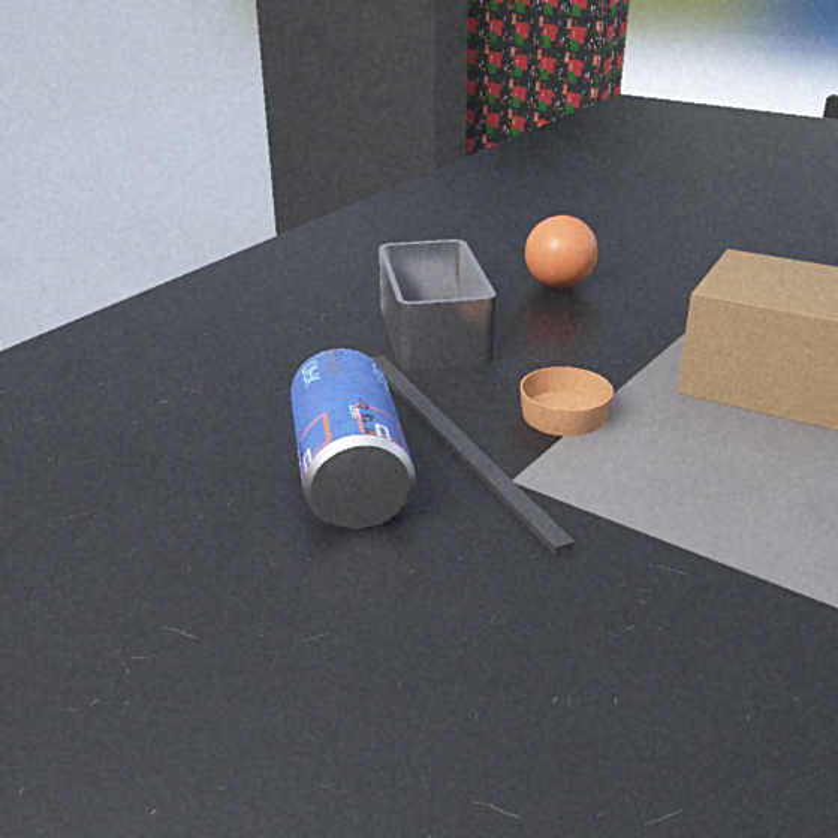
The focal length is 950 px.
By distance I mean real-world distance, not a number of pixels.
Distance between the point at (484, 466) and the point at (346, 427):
11.5 cm
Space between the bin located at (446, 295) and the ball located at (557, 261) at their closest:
6.4 cm
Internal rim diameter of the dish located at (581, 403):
6.3 cm
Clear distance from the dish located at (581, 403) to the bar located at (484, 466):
5.0 cm
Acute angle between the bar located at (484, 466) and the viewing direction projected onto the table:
26°
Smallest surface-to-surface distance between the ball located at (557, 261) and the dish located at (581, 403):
18.1 cm
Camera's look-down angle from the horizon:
30°
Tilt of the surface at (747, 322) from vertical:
0°
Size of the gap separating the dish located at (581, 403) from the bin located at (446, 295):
6.5 cm
